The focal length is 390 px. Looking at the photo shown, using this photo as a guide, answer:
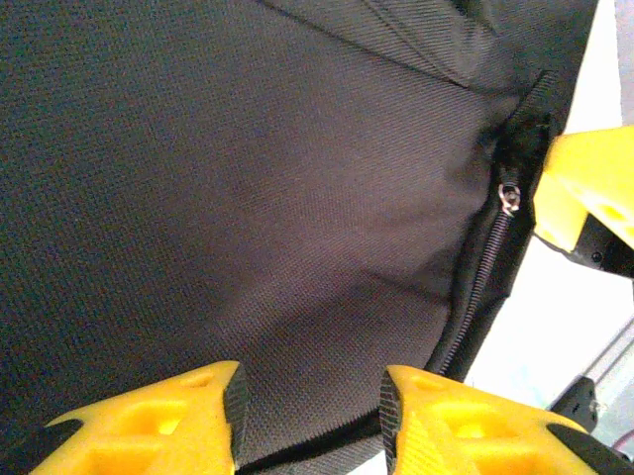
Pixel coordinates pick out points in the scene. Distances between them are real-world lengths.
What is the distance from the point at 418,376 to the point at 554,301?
1.267ft

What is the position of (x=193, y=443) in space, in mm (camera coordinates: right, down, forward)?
(-18, 32, 61)

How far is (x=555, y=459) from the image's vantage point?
5.5 cm

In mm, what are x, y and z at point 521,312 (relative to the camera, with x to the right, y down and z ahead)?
(197, 67, 362)

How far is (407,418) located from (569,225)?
0.581ft

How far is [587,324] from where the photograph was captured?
441 mm

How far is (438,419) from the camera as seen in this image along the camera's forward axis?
6.7cm

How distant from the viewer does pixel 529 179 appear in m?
0.197

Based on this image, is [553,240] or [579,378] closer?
[553,240]

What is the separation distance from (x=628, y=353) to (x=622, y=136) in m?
0.521

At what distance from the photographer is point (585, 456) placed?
0.183 ft

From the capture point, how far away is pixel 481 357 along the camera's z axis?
33.7 centimetres

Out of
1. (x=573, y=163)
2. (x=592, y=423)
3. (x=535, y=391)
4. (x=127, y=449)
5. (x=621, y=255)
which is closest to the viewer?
(x=127, y=449)

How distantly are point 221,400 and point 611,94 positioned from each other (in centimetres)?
53.4

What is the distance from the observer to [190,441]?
0.060m

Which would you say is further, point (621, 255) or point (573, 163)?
point (621, 255)

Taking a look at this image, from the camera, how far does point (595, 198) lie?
140 mm

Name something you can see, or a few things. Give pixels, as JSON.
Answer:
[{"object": "zip", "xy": [484, 271]}]
